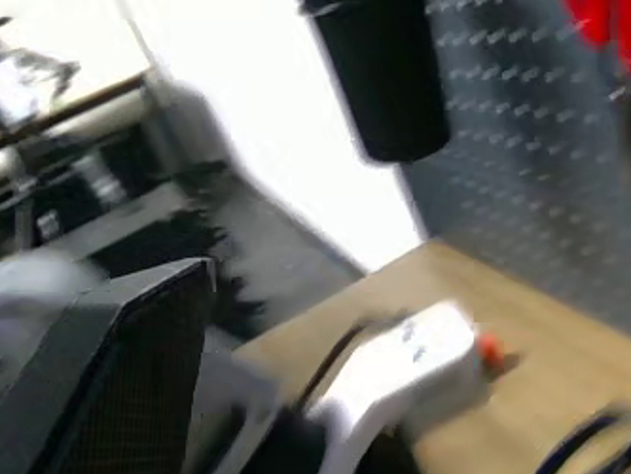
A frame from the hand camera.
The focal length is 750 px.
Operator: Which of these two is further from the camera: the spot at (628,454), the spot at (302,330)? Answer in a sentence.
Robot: That's the spot at (302,330).
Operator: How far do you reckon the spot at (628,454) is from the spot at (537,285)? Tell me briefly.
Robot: Best guess: 9.0 inches.
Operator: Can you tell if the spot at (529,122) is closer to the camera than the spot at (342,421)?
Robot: no
